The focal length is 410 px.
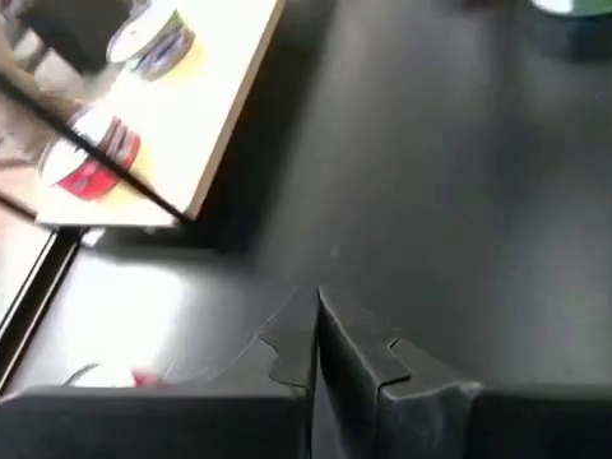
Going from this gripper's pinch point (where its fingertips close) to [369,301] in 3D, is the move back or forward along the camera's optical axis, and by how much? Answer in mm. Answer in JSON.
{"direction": "forward", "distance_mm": 124}

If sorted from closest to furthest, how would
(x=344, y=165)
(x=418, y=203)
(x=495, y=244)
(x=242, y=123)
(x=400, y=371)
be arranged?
(x=400, y=371)
(x=495, y=244)
(x=418, y=203)
(x=344, y=165)
(x=242, y=123)

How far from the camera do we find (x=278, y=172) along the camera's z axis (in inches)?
12.59

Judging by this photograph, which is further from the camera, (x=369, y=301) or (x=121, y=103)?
(x=121, y=103)

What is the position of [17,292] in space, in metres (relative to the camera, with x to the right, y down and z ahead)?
(-0.275, 0.060, 0.374)

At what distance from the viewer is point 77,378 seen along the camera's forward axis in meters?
0.303

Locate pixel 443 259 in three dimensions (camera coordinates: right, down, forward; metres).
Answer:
(0.074, 0.016, 0.228)

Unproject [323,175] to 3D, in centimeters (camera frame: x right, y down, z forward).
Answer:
(1.2, -3.9, 29.8)

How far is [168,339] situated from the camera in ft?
0.933

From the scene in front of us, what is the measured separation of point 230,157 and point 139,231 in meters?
0.106

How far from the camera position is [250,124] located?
368 mm

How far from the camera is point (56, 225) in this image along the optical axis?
35.2 cm

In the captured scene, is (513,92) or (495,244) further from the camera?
(513,92)

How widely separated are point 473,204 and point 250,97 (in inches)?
9.41

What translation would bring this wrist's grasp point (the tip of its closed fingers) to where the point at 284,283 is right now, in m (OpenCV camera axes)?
(-0.017, 0.015, 0.155)

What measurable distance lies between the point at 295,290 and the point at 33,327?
269 mm

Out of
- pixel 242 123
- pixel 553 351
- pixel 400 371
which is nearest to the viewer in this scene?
pixel 400 371

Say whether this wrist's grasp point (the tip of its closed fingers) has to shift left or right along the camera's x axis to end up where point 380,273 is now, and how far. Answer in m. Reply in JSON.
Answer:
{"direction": "right", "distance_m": 0.039}

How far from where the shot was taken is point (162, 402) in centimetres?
3.4

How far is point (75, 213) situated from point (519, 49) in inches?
14.02

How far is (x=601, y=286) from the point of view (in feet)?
0.622

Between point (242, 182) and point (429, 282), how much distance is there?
17.2 cm

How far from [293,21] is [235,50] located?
0.330 feet

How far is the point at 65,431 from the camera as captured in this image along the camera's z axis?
3.3 centimetres

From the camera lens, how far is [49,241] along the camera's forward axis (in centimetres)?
39.4

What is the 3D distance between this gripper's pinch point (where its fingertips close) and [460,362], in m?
0.120

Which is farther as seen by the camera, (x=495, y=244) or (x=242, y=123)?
(x=242, y=123)
